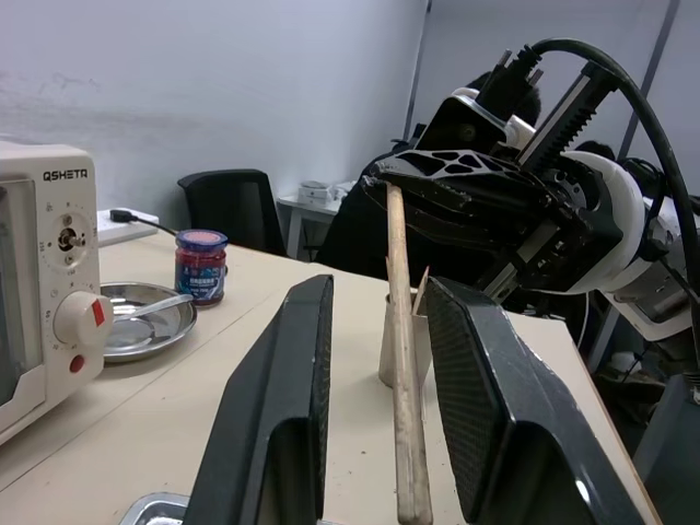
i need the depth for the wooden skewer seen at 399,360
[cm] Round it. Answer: Estimated at 9 centimeters.
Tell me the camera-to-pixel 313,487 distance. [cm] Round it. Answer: It's 6 centimeters away.
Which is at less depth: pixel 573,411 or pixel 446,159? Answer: That's pixel 573,411.
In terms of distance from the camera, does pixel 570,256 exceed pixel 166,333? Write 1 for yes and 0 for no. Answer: 0
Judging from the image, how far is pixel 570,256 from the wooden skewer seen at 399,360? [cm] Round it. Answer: Close to 12 centimeters.
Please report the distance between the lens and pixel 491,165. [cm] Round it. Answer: I'd estimate 18 centimeters.
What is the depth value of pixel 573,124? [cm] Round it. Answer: Close to 18 centimeters.
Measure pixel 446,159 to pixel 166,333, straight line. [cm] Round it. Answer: It's about 36 centimeters.
